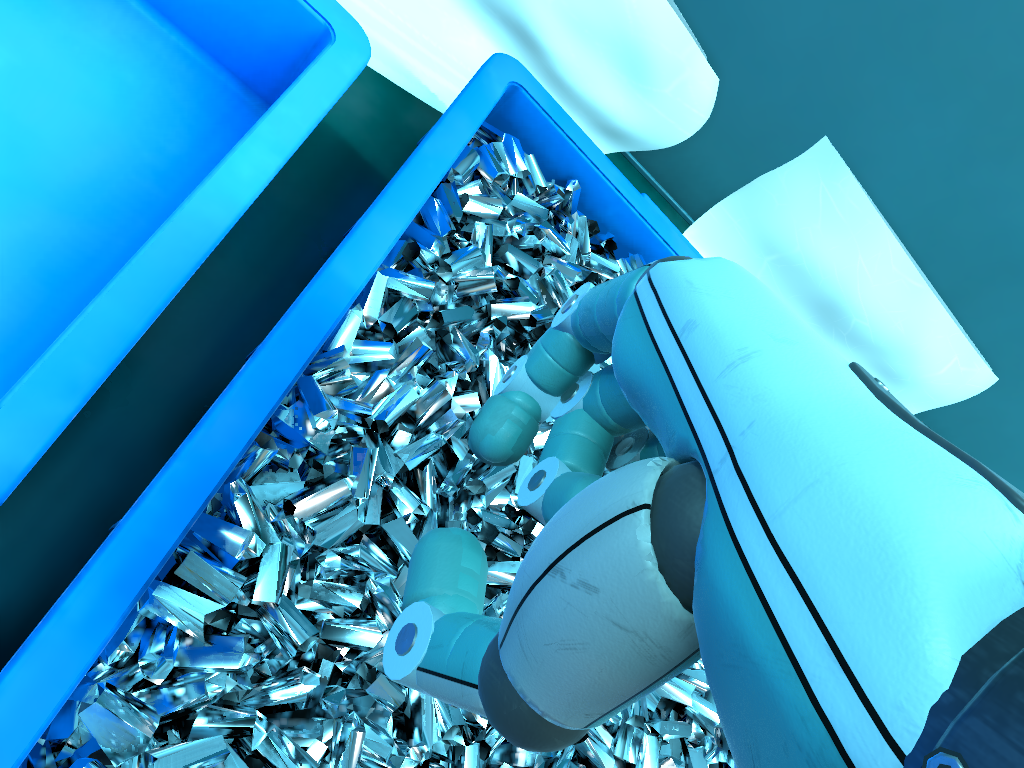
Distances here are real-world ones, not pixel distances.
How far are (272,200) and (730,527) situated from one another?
25.5 centimetres

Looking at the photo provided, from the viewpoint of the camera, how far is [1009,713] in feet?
0.186

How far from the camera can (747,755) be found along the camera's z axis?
8.0cm

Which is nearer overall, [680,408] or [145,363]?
[680,408]

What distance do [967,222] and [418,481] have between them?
0.375 meters

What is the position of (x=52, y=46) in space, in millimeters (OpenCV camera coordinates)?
(-160, -118, 248)

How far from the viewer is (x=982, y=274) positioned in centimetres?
44.8

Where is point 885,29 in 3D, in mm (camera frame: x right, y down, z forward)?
(188, -179, 359)

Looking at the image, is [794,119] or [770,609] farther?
[794,119]

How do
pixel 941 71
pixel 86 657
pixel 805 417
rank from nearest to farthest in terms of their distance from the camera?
pixel 805 417
pixel 86 657
pixel 941 71

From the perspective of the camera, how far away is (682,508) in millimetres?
96

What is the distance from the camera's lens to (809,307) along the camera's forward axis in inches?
19.35

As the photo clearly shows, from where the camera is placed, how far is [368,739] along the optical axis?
0.209 meters

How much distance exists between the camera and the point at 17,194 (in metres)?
0.227

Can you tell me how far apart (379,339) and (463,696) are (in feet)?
0.512

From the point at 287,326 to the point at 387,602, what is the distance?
0.295 feet

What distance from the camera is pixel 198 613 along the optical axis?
188 millimetres

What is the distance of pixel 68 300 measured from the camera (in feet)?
0.745

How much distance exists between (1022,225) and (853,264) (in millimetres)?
90

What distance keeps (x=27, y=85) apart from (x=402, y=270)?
0.137m

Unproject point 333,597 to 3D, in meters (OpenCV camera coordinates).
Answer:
(-0.054, 0.064, 0.215)

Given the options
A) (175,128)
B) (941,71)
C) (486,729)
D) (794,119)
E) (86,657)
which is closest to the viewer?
(86,657)

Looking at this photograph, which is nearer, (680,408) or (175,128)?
(680,408)
